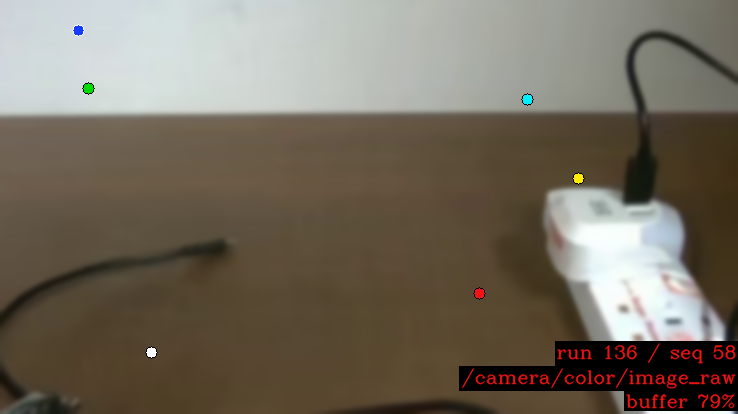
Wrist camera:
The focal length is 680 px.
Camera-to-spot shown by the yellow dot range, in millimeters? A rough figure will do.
About 517 mm.
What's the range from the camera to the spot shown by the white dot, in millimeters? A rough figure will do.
About 359 mm.
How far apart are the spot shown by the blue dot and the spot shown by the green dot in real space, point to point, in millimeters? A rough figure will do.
About 53 mm.
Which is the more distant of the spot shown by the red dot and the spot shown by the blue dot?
The spot shown by the blue dot.
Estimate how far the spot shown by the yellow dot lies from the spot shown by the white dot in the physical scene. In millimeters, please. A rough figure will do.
About 331 mm.
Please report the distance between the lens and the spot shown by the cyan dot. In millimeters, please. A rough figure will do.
About 620 mm.
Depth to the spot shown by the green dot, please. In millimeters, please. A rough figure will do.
About 610 mm.
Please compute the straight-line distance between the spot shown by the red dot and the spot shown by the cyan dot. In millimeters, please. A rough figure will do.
About 282 mm.
